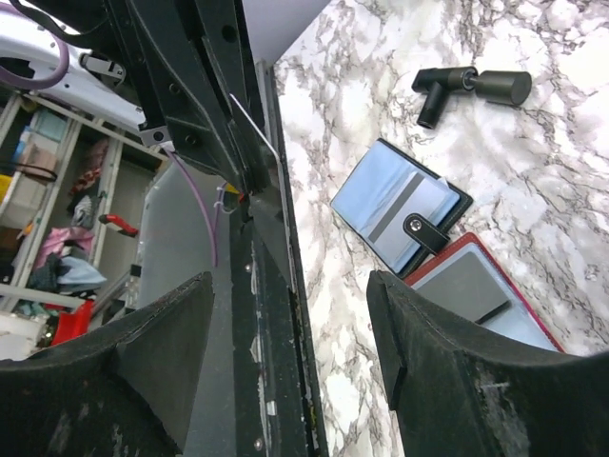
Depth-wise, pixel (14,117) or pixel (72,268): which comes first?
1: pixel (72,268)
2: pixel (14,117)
1: pixel (72,268)
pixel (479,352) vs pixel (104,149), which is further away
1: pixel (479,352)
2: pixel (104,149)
2: pixel (104,149)
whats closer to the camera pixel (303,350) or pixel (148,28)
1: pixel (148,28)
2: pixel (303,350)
1: pixel (148,28)
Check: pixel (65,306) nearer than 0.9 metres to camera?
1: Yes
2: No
2: No
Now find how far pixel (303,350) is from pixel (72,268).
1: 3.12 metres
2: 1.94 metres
2: 1.94 metres
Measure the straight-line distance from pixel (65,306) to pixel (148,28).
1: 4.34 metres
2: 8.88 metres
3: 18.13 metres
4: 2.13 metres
4: 2.13 metres
